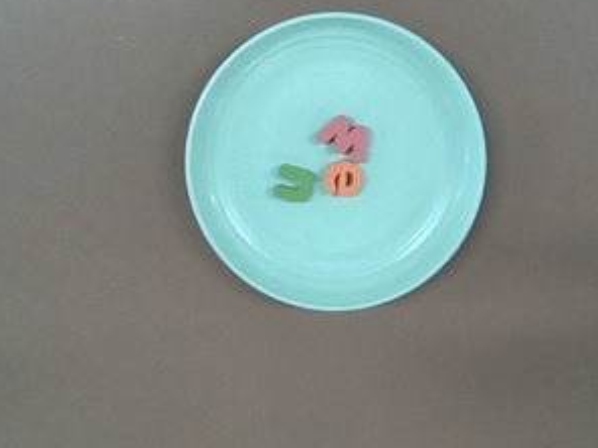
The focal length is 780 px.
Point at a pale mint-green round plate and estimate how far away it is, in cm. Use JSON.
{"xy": [328, 253], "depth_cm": 55.0}
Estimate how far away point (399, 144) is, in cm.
53.3
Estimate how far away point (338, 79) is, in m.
0.525
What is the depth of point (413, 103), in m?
0.526
